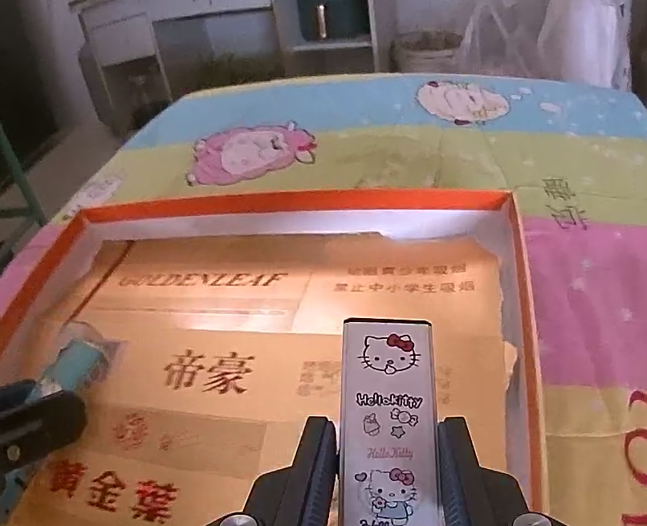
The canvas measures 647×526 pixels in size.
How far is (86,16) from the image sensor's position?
1.654 m

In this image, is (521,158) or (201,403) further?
(521,158)

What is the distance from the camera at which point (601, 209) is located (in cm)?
29.1

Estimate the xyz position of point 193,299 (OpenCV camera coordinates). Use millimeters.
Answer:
(-76, 20, 279)

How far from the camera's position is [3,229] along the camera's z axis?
171.6 centimetres

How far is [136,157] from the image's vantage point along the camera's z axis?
47.1 centimetres

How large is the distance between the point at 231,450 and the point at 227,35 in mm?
2000

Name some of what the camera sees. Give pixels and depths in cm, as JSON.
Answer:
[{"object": "pastel cartoon-sheep cloth", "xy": [624, 276], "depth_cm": 24.3}, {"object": "silver Hello Kitty lighter", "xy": [389, 461], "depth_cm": 11.1}]

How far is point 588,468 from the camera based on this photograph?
0.168 meters

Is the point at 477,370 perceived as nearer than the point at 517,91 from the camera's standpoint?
Yes

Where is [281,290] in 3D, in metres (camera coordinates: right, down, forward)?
(-0.023, 0.015, 0.272)

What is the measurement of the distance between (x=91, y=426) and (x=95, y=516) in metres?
0.050

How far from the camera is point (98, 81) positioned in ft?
6.670

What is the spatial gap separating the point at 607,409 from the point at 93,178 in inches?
18.71

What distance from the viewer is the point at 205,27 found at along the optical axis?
1883 mm

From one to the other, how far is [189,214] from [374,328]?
216 millimetres

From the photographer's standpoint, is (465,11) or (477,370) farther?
(465,11)

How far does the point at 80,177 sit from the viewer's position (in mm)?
2057
